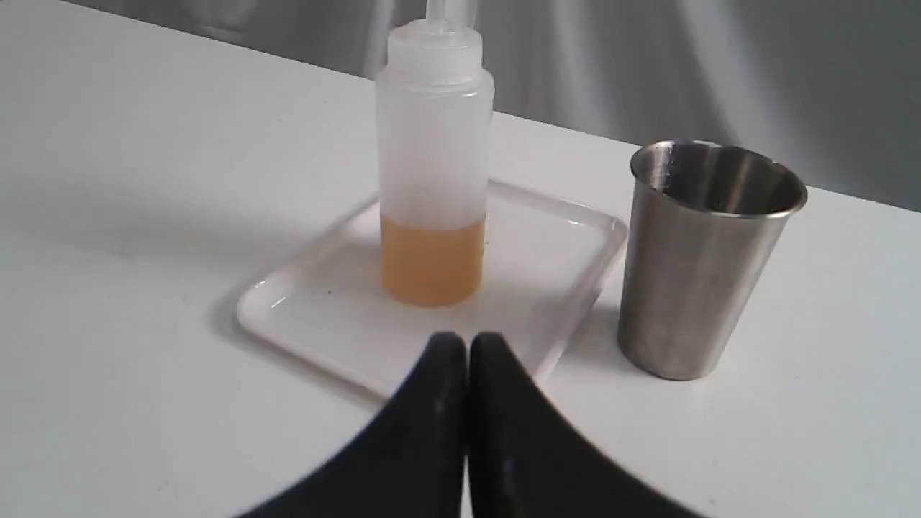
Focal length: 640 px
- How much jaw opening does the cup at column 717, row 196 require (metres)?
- 0.072 metres
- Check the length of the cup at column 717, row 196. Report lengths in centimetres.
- 13.5 centimetres
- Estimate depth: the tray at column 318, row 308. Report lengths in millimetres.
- 403 millimetres
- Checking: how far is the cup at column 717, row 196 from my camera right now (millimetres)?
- 372 millimetres
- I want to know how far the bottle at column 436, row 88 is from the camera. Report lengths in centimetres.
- 34.0 centimetres
